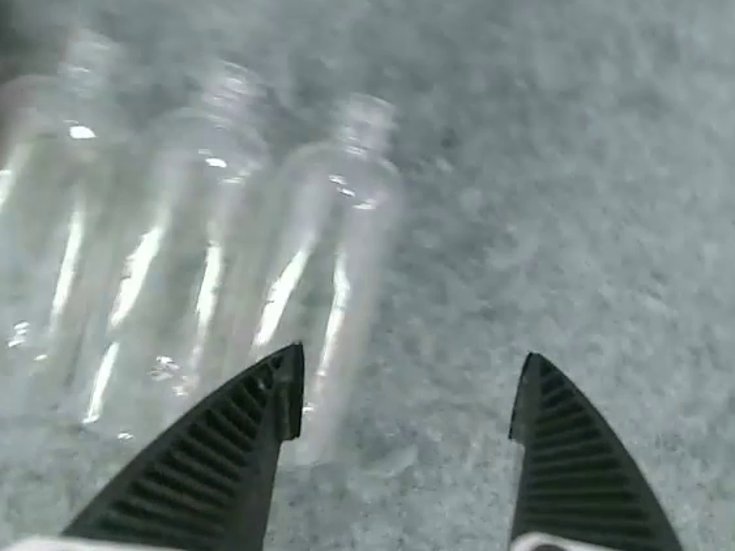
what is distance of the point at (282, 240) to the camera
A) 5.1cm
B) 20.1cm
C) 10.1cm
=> B
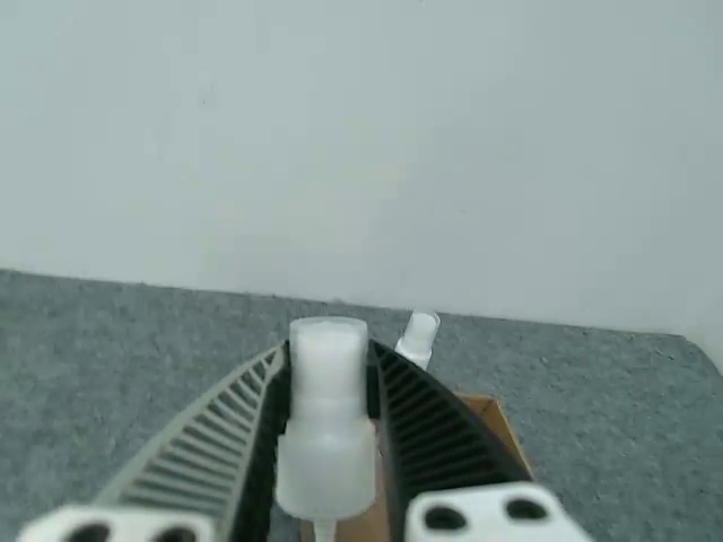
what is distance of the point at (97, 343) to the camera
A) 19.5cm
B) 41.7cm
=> B
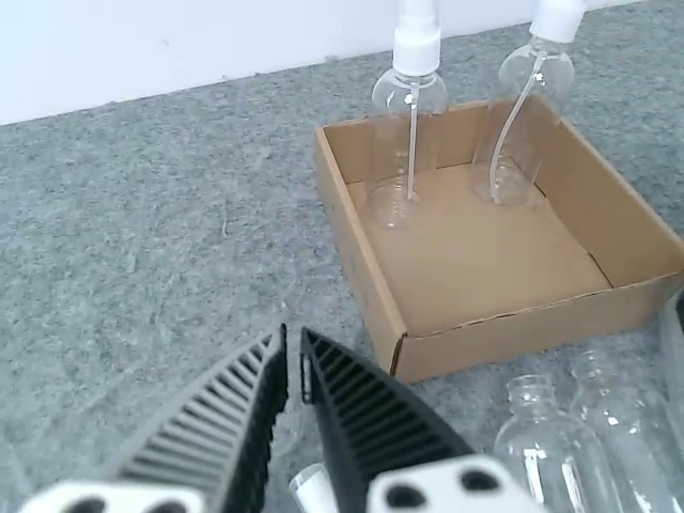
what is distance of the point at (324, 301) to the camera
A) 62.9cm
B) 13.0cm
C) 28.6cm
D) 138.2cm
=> C
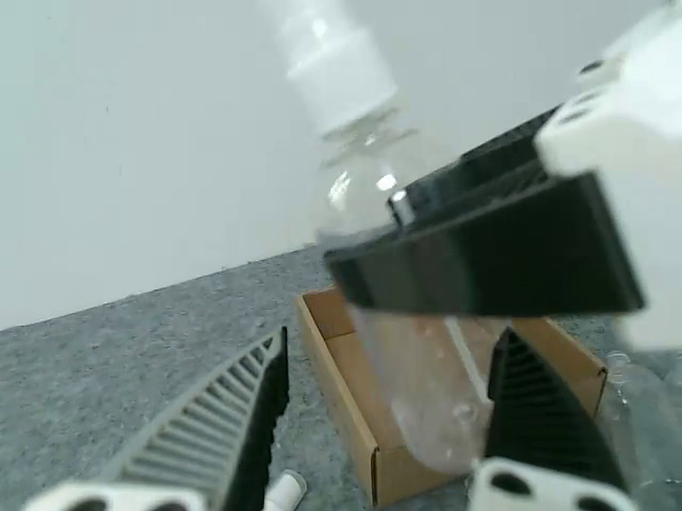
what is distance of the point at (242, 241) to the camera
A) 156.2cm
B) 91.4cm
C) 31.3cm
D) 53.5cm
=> D
